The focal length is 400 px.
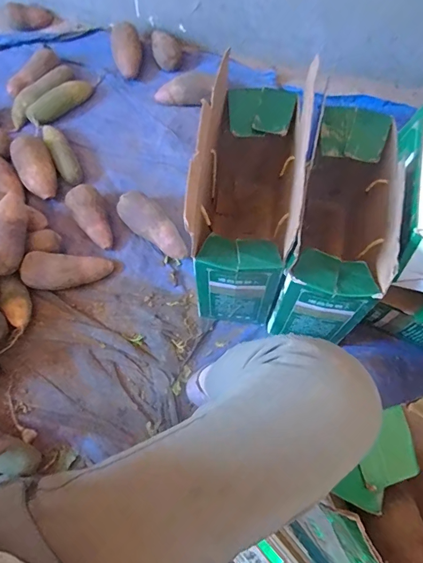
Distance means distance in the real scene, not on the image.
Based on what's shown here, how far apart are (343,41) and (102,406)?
3.406 feet

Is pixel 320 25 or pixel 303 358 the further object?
pixel 320 25

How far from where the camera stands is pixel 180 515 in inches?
11.89

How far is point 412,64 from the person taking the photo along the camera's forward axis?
1021mm

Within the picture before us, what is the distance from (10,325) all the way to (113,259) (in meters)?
0.239

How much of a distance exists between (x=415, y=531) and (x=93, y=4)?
1.302 m

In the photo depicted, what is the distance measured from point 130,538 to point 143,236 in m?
0.602

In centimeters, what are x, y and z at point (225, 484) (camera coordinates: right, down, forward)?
(1.0, 14.9, 29.2)

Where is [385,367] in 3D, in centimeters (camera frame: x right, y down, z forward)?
(34.5, 17.0, 79.1)

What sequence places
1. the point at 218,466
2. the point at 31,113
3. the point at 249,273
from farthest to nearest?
1. the point at 31,113
2. the point at 249,273
3. the point at 218,466

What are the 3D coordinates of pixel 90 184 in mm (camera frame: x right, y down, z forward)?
(-271, -219, 893)

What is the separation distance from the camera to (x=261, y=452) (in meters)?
0.297

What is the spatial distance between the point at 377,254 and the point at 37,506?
1.803ft

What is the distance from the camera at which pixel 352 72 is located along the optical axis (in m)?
1.070

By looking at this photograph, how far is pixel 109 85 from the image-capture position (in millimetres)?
1018

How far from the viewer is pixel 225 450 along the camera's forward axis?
1.000 feet

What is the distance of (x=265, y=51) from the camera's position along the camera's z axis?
1.071 m

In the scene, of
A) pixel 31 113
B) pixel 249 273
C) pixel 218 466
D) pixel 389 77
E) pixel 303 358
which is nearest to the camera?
pixel 218 466

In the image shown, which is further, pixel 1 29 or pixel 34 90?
pixel 1 29

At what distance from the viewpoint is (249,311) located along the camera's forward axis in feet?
2.439

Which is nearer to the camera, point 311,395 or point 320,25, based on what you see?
point 311,395

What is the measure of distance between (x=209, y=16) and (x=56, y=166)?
0.555 meters

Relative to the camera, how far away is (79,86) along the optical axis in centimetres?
100.6
